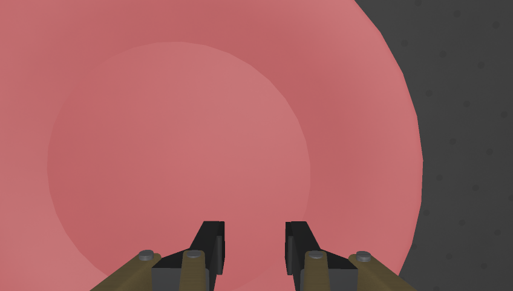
Self-check: in my camera frame, up or down to aim at the plate at (198, 136)?
A: up
B: down
Answer:
A: up
How much space is there between your fingertips and the point at (179, 227)?
A: 2.9in
B: 4.4in
Answer:
A: 2.9in
How far ahead of the fingertips is the plate at (198, 136), measured along the gripper's pointing direction?
A: 8.3in
B: 5.5in
C: 3.6in
D: 2.4in
Answer:
D: 2.4in
